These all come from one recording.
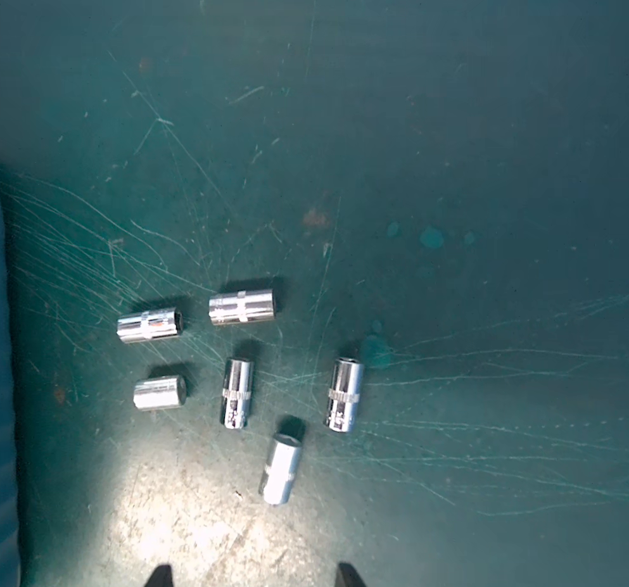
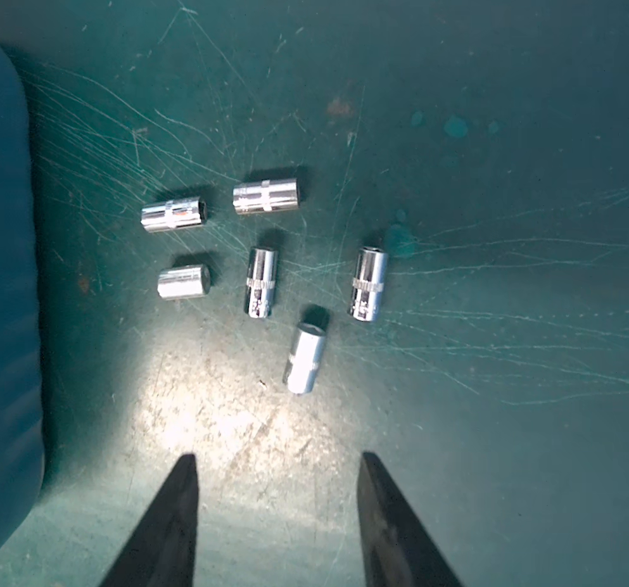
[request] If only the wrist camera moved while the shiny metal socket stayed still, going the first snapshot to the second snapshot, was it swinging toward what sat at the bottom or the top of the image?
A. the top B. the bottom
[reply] B
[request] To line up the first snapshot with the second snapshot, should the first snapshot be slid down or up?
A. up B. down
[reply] A
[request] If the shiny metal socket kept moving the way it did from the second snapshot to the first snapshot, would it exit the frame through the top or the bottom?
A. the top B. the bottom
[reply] B
